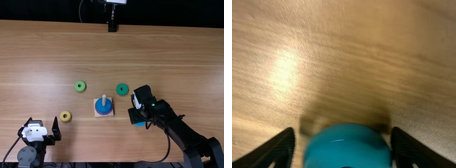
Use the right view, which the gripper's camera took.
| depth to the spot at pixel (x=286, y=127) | 10.3 centimeters |
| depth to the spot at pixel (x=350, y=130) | 8.6 centimeters |
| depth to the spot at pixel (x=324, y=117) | 9.9 centimeters |
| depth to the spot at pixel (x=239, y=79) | 9.6 centimeters |
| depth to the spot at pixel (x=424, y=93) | 8.9 centimeters |
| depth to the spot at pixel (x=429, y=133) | 9.7 centimeters |
